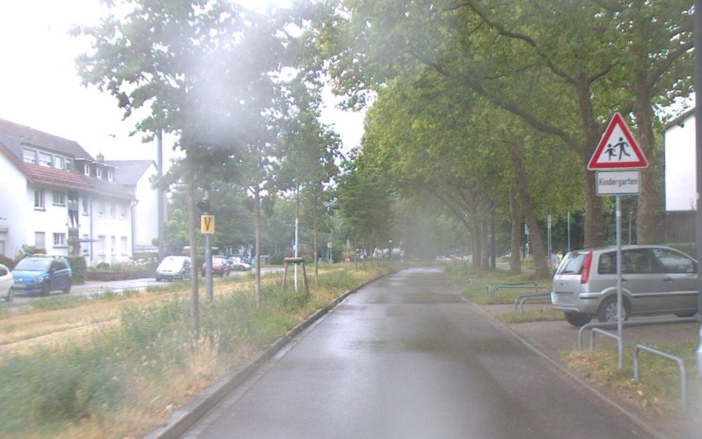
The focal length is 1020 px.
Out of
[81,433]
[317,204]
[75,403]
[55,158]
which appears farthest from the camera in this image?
[55,158]

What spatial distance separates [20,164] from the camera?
67.5 meters

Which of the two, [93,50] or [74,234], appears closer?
[93,50]

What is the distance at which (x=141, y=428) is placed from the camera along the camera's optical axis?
27.4 feet

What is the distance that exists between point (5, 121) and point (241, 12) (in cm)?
6453

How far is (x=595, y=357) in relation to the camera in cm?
1405

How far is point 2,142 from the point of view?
225 feet

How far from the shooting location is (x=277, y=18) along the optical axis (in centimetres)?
1460

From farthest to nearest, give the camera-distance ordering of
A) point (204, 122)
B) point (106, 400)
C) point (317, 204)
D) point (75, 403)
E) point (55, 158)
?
point (55, 158)
point (317, 204)
point (204, 122)
point (75, 403)
point (106, 400)

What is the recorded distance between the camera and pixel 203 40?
15.7 m

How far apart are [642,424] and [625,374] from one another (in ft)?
9.54

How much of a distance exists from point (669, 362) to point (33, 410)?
316 inches

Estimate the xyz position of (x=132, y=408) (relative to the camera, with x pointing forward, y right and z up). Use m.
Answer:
(8.95, -1.90, -1.57)

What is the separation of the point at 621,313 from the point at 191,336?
8895 mm

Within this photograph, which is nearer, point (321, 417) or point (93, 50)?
point (321, 417)

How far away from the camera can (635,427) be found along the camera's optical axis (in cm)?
947

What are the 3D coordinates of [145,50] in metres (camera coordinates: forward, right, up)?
(14.91, -2.94, 2.31)

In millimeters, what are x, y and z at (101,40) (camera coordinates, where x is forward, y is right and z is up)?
(14680, -3505, 2397)

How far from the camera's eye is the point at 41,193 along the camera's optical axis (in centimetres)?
6973

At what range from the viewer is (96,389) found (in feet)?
30.6

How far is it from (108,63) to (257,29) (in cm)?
216

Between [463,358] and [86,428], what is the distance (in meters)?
7.16

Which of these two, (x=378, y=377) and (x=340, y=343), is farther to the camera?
(x=340, y=343)
